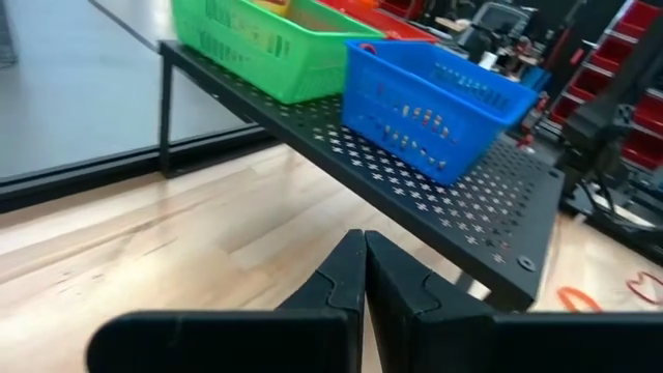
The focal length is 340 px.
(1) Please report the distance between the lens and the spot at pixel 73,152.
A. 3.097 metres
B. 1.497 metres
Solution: B.
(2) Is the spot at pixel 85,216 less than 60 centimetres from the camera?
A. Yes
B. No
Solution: A.
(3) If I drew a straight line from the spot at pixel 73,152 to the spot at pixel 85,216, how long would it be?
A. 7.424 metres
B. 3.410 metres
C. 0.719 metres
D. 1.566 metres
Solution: D.
